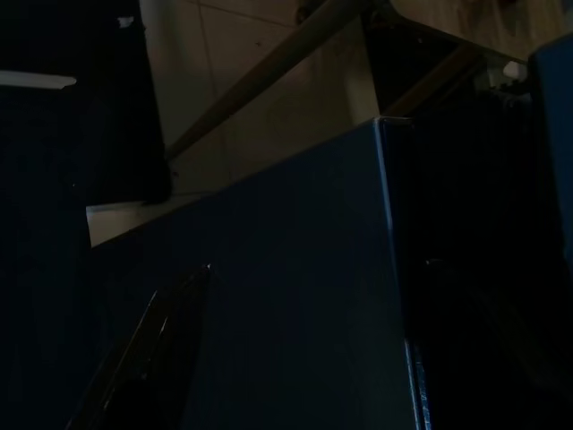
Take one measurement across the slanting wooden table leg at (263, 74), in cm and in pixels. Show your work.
Actual size ≈ 4.3 cm
Opposite edges: (256, 65), (271, 84)
Apparent size = √((271 - 256)² + (84 - 65)²) = 24 px
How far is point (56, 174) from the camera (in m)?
0.791
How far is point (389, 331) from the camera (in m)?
0.158
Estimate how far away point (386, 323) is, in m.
0.160
